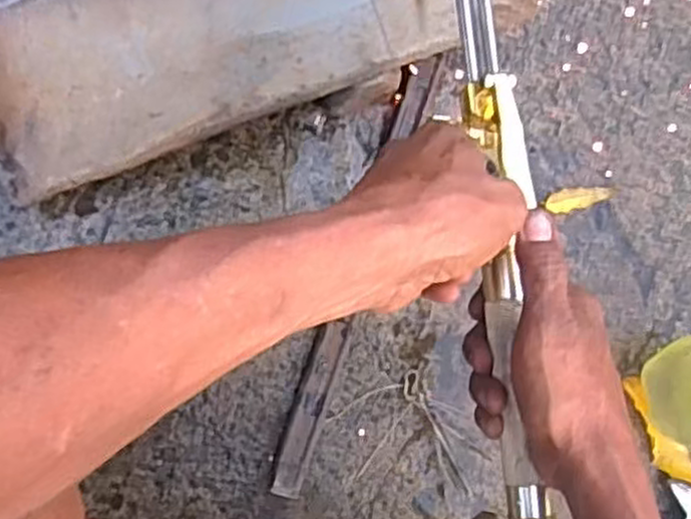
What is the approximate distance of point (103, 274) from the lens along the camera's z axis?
9.92 inches

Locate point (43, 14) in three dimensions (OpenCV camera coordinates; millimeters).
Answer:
(-191, -155, 532)

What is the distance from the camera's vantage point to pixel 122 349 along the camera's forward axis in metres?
0.245

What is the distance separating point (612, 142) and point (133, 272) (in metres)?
0.488

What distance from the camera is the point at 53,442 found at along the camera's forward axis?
0.752ft

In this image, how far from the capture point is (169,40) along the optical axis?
21.18 inches

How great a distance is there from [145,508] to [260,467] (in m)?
0.085

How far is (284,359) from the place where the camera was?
1.927 ft

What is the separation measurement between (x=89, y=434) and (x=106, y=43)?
36.2cm

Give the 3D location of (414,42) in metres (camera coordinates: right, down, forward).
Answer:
(0.050, -0.150, 0.548)

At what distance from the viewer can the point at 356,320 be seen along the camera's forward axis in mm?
593

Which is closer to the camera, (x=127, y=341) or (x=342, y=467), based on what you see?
(x=127, y=341)

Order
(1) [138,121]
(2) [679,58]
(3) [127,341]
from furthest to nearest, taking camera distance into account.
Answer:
(2) [679,58] → (1) [138,121] → (3) [127,341]

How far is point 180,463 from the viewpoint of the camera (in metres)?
0.569

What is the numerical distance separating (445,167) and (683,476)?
1.382 feet

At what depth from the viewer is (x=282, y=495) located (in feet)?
1.847

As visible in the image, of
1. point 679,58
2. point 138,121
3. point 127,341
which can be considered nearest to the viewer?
point 127,341

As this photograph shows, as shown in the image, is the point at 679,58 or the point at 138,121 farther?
the point at 679,58

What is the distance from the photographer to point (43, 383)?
8.90 inches

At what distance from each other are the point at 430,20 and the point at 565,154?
167 millimetres

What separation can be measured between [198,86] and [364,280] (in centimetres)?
27.9

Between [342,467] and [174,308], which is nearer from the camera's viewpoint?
[174,308]

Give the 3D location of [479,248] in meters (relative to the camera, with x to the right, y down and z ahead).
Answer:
(0.060, -0.004, 0.337)
